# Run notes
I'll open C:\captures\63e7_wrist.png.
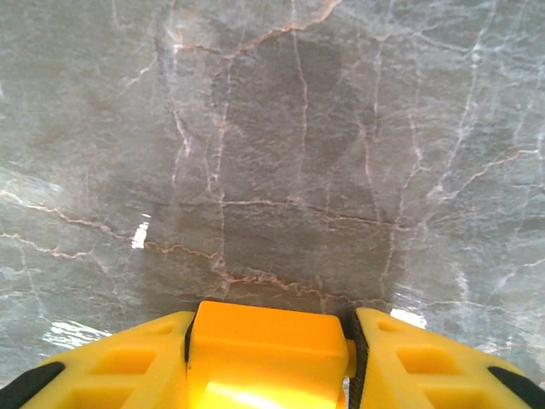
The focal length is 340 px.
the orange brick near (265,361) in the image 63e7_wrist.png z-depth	78mm
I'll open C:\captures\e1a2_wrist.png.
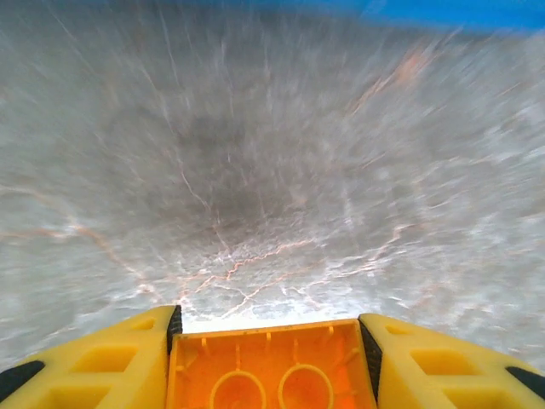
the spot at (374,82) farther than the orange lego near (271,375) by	68mm
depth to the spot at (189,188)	137mm
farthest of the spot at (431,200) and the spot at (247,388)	the spot at (431,200)
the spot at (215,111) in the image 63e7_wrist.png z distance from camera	75mm
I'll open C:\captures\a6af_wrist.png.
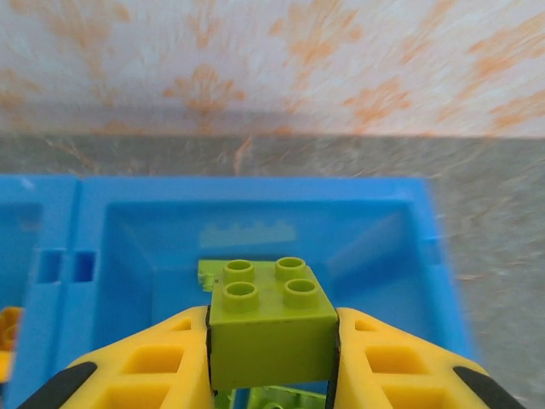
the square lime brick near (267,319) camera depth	78mm
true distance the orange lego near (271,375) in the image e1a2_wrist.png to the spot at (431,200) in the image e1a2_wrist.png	119mm
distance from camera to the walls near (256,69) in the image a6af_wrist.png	234mm
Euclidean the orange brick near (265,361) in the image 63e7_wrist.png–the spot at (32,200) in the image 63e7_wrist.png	69mm
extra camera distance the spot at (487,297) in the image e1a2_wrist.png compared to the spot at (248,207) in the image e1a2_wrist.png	31mm
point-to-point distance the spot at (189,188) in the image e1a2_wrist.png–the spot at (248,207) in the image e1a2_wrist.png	25mm
